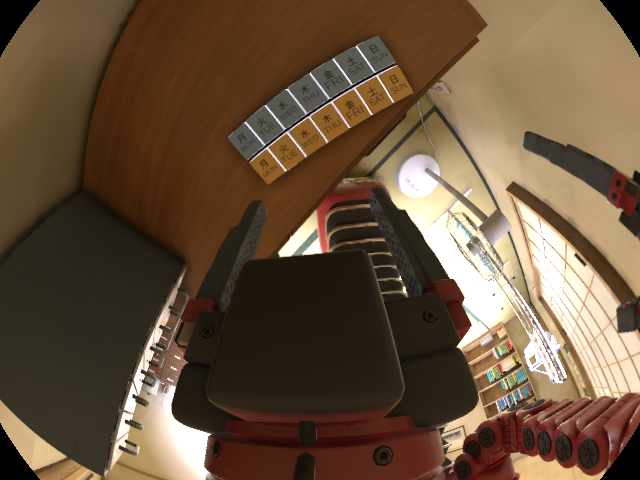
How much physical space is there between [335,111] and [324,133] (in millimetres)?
30

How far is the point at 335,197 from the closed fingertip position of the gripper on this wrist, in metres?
1.014

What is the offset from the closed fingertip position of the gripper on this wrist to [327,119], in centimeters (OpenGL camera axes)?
(1.1, 11.3, -6.7)

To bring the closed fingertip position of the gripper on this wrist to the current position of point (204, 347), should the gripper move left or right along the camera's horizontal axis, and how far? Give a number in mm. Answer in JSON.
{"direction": "left", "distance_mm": 32}

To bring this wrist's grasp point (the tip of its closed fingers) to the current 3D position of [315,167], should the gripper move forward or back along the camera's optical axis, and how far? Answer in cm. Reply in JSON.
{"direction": "forward", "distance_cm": 12.8}

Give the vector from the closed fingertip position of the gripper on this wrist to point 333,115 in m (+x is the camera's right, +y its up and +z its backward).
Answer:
(0.018, 0.117, -0.065)

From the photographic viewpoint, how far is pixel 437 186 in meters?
1.353

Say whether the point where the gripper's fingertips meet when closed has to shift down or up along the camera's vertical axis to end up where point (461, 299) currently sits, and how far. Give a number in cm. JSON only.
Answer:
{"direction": "down", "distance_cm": 5.0}

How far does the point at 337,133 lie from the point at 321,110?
0.112 ft

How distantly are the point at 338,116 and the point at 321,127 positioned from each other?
24mm

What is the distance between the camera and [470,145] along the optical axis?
1.086 metres

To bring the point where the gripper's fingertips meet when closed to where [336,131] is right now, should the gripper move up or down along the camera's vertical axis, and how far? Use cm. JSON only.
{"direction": "up", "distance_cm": 10.1}

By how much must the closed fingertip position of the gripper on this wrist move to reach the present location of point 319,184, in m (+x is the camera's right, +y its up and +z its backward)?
(0.002, 0.051, -0.143)

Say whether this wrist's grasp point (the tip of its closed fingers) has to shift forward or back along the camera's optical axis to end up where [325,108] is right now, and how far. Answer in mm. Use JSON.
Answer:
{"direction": "forward", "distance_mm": 60}

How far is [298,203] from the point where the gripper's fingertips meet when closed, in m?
0.164

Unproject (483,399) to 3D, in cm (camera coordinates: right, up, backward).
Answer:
(261.2, -254.8, -220.2)

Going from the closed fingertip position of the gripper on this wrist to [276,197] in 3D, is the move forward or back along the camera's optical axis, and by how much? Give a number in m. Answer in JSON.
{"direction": "forward", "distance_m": 0.152}

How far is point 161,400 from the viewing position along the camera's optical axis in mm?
1643

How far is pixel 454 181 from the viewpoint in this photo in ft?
4.354

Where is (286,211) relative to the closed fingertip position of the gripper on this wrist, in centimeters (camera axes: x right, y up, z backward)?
(-4.9, 1.5, -16.6)
